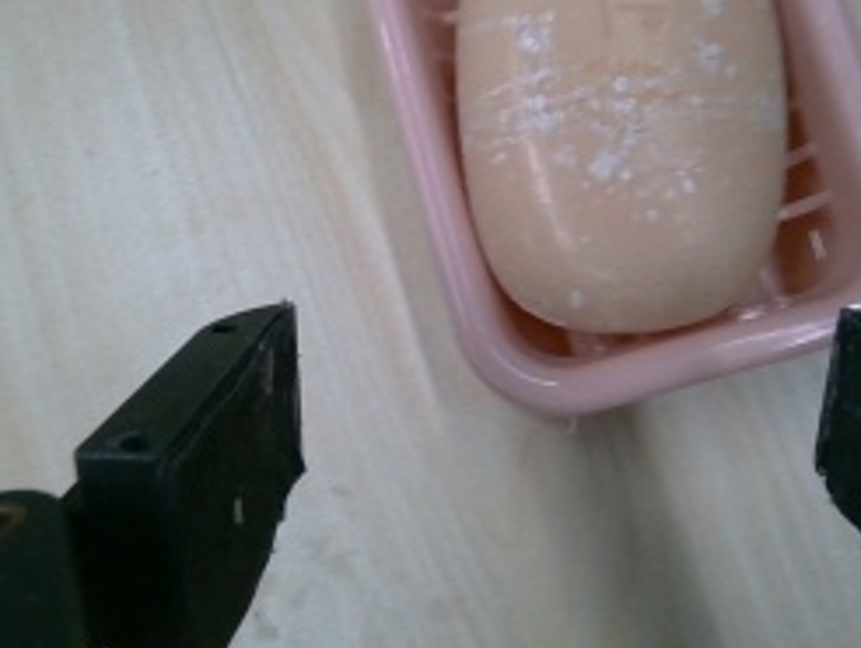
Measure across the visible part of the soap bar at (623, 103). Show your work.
True size ≈ 5.5 cm
Opposite edges: (460, 103), (782, 103)
Apparent size = 782 - 460 = 322 px
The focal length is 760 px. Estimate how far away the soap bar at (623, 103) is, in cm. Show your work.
Depth = focal length · true size / apparent size = 760 · 5.5 / 322 = 13.0 cm
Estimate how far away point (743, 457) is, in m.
0.160
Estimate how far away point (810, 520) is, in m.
0.158
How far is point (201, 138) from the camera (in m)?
0.178
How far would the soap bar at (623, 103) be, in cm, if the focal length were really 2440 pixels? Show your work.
Depth = focal length · true size / apparent size = 2440 · 5.5 / 322 = 41.7 cm
